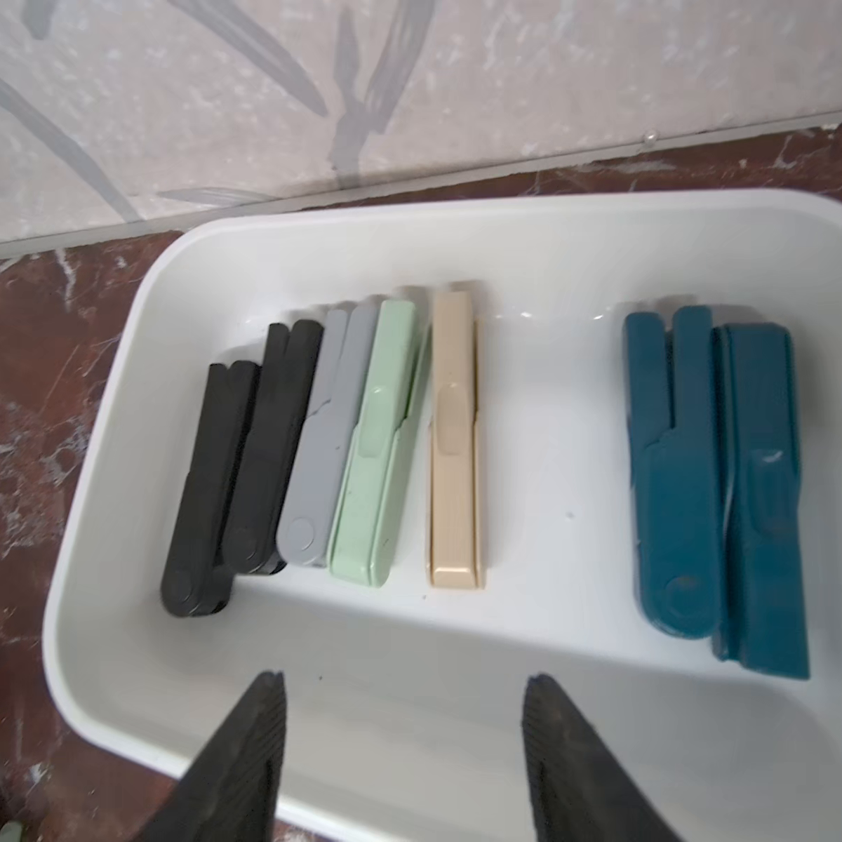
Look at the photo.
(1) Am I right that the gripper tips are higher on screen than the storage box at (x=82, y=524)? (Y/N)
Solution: N
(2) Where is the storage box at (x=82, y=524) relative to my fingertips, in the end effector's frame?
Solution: 16.4 centimeters to the left, 6.4 centimeters down, 13.2 centimeters forward
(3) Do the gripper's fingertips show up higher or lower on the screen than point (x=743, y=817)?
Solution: higher
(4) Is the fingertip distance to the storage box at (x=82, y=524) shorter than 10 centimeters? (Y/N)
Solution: N
